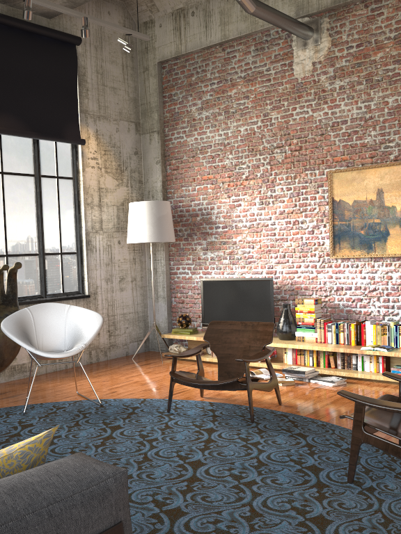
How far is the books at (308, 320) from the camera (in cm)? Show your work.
Opposite edges: (296, 319), (317, 318)
True size ≈ 25.6 cm
Apparent size = √((317 - 296)² + (319 - 318)²) = 21 px
Focal length ≈ 620 px
Depth = focal length × true size / apparent size = 620 × 25.6 / 21 = 755.8 cm
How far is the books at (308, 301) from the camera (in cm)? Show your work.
Opposite edges: (296, 301), (321, 301)
True size ≈ 31.5 cm
Apparent size = 321 - 296 = 25 px
Depth = focal length × true size / apparent size = 620 × 31.5 / 25 = 781.2 cm
